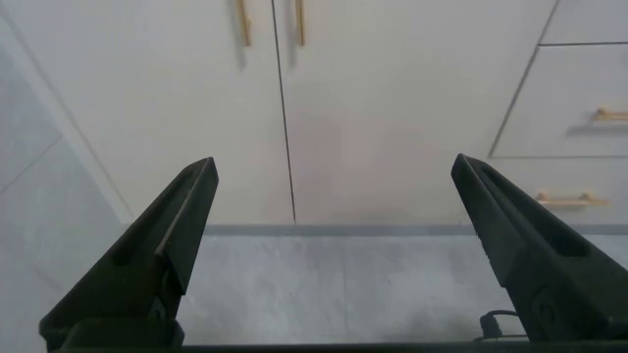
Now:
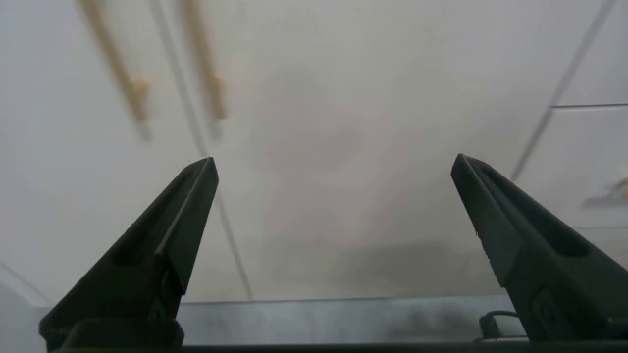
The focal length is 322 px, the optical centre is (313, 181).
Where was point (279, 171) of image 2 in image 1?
[334, 94]
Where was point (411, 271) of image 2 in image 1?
[428, 196]
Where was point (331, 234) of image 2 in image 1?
[366, 155]
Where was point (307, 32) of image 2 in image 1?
out of view
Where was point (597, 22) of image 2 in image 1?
out of view
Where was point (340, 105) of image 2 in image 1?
[382, 39]
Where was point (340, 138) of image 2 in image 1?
[381, 67]
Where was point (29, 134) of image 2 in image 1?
[166, 58]
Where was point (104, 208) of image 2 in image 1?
[201, 124]
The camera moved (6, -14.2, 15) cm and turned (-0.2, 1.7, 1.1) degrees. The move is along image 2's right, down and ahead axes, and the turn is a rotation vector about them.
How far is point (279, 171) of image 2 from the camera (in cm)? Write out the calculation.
Same point in image 1: (334, 94)
Lens distortion: small
Corrected for the turn = (334, 94) rotated by (0.2, -1.7, -1.1) degrees = (323, 93)
Parallax in y = 93 - 171 = -78 px
Pixels from centre = 93 - 181 = -88 px
Depth = (focal length × move down - pixels from centre × move ahead) / parallax = (322 × (-14.2) - (-88) × 15) / (-78) = (-4572.4 - (-1320)) / (-78) = -3252.4 / (-78) = 41.7 cm
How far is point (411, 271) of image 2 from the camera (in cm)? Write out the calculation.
Same point in image 1: (428, 196)
Lens distortion: small
Corrected for the turn = (428, 196) rotated by (0.2, -1.7, -1.1) degrees = (418, 193)
Parallax in y = 193 - 271 = -78 px
Pixels from centre = 193 - 181 = 12 px
Depth = (focal length × move down - pixels from centre × move ahead) / parallax = (322 × (-14.2) - 12 × 15) / (-78) = (-4572.4 - 180) / (-78) = -4752.4 / (-78) = 60.9 cm
